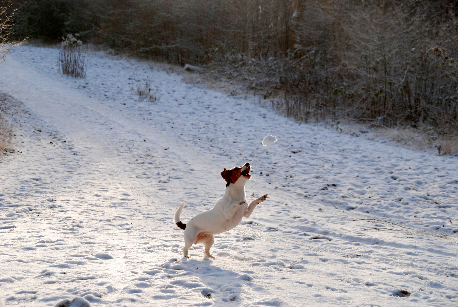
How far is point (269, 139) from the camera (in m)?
5.332
